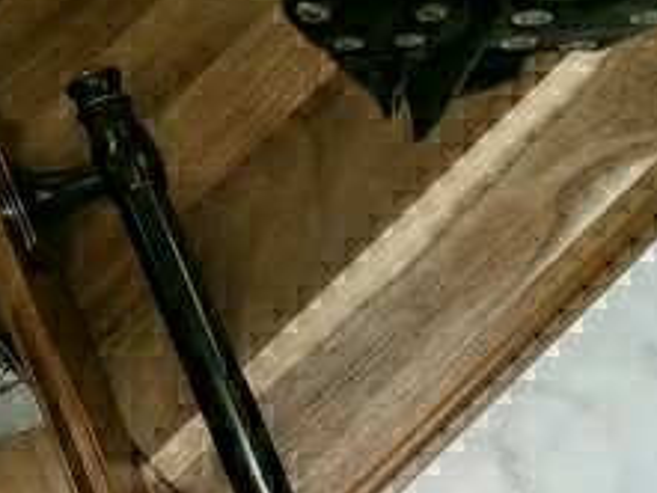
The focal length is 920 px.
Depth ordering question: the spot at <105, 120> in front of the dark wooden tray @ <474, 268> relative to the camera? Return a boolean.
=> True
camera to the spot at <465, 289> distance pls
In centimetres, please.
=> 44.1 centimetres
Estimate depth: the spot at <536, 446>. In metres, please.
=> 0.441 metres
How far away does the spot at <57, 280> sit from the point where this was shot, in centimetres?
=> 39.4 centimetres
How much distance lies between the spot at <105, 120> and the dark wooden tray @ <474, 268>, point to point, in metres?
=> 0.186 metres
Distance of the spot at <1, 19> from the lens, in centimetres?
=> 45.0 centimetres
